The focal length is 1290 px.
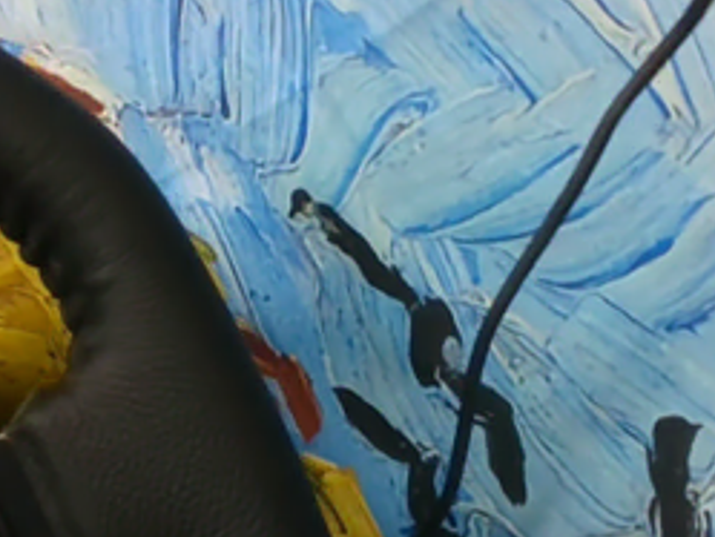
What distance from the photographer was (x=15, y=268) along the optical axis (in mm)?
358

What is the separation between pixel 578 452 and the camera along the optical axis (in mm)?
331

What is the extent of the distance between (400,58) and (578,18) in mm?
44

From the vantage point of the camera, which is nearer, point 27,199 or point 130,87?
point 27,199

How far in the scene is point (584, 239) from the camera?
0.325 metres

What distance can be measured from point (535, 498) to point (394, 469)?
0.037 meters

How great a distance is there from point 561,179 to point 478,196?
0.069 feet

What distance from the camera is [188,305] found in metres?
0.256

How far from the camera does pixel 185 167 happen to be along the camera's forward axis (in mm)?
344

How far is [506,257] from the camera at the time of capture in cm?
32.9

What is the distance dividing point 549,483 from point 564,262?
2.26 inches

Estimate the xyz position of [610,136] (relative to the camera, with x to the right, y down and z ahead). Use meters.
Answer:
(0.062, -0.032, 0.322)

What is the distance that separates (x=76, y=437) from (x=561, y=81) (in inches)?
5.91

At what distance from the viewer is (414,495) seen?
0.341 m

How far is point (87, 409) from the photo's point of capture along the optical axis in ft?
0.815

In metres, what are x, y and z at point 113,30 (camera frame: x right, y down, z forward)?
(-0.064, -0.062, 0.343)

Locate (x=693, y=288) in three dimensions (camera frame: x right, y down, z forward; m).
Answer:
(0.082, 0.005, 0.321)

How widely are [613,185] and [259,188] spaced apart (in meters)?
0.090

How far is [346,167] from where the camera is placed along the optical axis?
1.097 ft

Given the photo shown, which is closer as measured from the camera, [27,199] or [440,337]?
[27,199]
